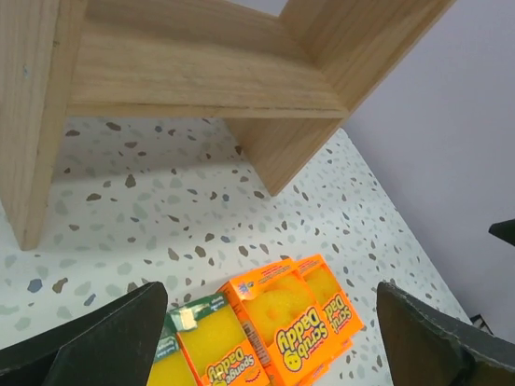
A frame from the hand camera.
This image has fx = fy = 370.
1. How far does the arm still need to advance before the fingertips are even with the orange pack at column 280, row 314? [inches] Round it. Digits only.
5
